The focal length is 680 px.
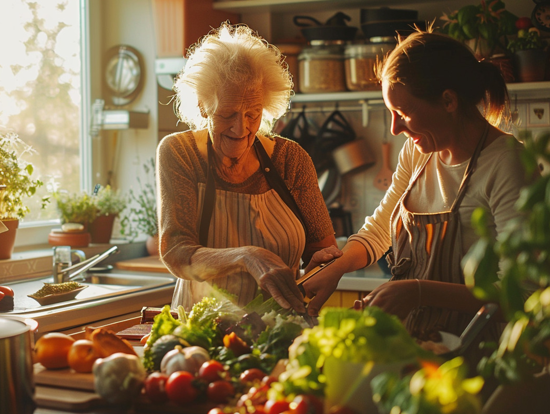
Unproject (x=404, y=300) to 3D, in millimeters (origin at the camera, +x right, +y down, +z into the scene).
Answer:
(272, 197, 1433)

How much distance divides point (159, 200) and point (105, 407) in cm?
80

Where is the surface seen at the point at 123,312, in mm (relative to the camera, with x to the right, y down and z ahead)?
(-579, 404, 2577)

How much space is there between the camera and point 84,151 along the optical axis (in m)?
3.55

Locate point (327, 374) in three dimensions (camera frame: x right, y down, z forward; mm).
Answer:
(74, 237, 965)

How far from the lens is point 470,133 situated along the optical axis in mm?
1623

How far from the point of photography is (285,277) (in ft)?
5.00

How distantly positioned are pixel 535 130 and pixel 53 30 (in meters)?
2.35

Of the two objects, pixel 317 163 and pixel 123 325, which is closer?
pixel 123 325

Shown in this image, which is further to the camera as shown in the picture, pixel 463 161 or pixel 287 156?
pixel 287 156

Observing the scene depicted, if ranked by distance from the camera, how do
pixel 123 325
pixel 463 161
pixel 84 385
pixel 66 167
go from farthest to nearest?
1. pixel 66 167
2. pixel 123 325
3. pixel 463 161
4. pixel 84 385

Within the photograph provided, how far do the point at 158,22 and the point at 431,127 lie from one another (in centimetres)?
204

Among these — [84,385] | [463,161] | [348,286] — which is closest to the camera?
[84,385]

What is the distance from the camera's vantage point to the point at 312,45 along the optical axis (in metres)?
3.20

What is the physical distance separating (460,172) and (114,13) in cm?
252

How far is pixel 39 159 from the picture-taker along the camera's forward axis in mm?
3282

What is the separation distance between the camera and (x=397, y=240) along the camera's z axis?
5.78 feet

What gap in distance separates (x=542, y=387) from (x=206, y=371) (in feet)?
1.76

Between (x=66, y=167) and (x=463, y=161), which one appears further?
(x=66, y=167)

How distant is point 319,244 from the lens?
202cm

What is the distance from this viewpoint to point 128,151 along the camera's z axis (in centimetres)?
358

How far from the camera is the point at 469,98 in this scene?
1.63m

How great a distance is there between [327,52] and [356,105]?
37 centimetres
